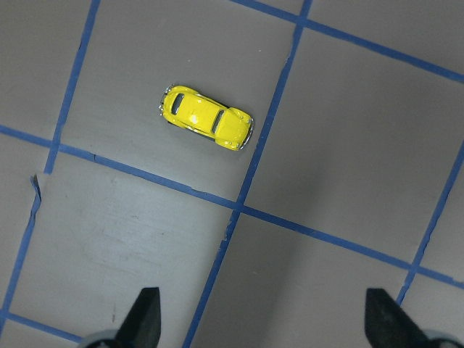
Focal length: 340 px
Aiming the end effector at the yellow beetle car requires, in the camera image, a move up.
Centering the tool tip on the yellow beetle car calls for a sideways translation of 6.2 centimeters to the left.
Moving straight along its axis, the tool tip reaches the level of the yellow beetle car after 22.9 centimeters.
